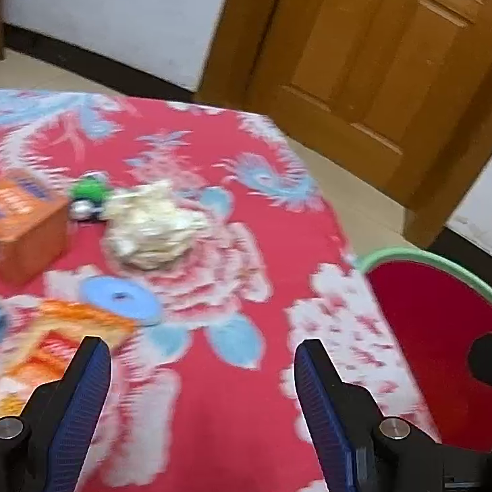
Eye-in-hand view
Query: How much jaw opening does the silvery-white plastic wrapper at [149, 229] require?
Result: 0.056 m
